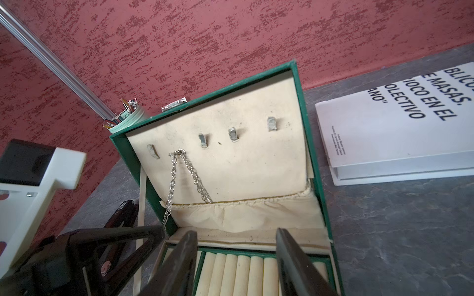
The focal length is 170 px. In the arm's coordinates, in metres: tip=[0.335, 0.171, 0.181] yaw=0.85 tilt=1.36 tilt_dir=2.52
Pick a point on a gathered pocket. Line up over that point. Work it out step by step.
Gathered pocket: at (244, 212)
Where the gripper would land: below the picture
Error right in the picture: about -0.029 m
Error up in the picture: about 0.065 m
Picture right, in the arm's axes = (cos(yaw), sin(yaw)) = (cos(0.85), sin(0.85)) = (0.660, 0.751)
Picture up, in the arm's axes = (-sin(yaw), cos(yaw)) = (-0.751, 0.660)
Move = error right * picture right + error up * picture up = -0.029 * (0.660, 0.751) + 0.065 * (-0.751, 0.660) = (-0.068, 0.021) m
New position = tip + move = (0.335, 0.171) + (-0.068, 0.021) = (0.267, 0.192) m
Distance to move = sqrt((-0.068)^2 + 0.021^2) = 0.071 m
Lined up before moving (within 0.02 m)? 0.071 >= 0.02, so no
